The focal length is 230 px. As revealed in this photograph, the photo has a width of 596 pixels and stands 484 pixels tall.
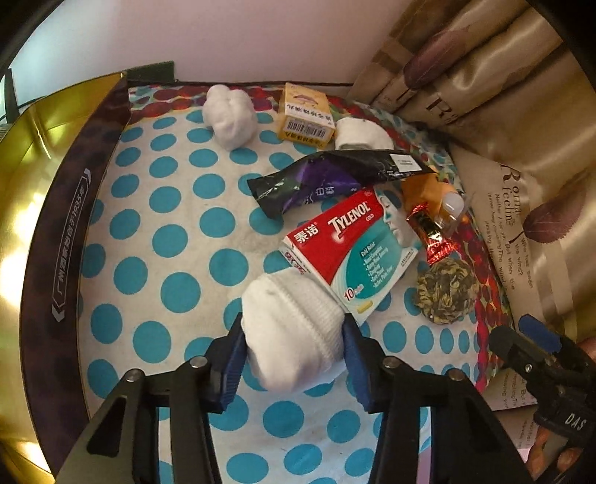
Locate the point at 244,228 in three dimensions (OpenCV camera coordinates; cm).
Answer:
(-3.3, -1.9, 14.9)

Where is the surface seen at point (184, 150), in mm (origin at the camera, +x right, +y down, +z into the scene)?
(-91, -90, 161)

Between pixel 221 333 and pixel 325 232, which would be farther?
pixel 325 232

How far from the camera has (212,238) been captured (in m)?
0.139

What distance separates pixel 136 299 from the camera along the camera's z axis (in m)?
0.108

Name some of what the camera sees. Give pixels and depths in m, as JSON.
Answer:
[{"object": "Tylenol box", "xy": [354, 248], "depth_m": 0.144}, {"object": "table", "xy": [178, 231], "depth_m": 0.133}, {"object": "white sock roll", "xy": [292, 331], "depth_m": 0.092}]

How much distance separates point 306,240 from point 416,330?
0.116 metres

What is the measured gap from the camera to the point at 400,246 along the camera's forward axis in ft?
0.526

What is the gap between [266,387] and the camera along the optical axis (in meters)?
0.088

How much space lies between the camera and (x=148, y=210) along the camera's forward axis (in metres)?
0.131

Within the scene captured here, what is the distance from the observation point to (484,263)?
9.27 inches

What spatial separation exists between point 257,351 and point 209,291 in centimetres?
5.3

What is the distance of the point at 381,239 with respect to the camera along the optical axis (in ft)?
0.510

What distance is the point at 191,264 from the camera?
0.419 ft

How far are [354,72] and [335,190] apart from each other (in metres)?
0.254

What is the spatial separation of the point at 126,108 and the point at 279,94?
0.183 metres

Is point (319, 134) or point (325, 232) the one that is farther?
point (319, 134)

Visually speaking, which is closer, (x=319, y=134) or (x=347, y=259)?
(x=347, y=259)
